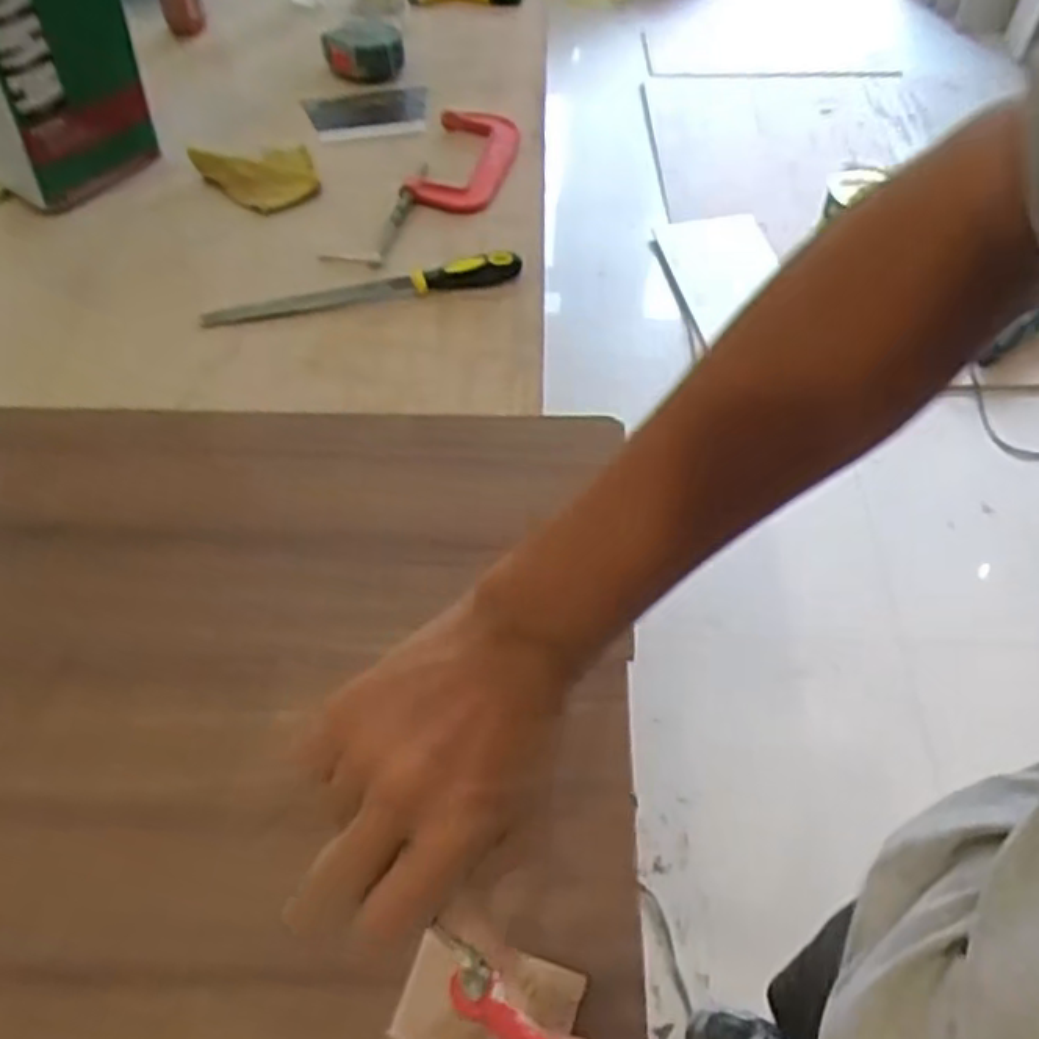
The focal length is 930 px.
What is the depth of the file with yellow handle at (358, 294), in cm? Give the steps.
Endpoints: (204, 326), (523, 264)
True span ≈ 31.1 cm
Span in pixels = √((523 - 204)² + (326 - 264)²) = 325 px
Distance = focal length × true span / span in pixels = 930 × 31.1 / 325 = 89.0 cm
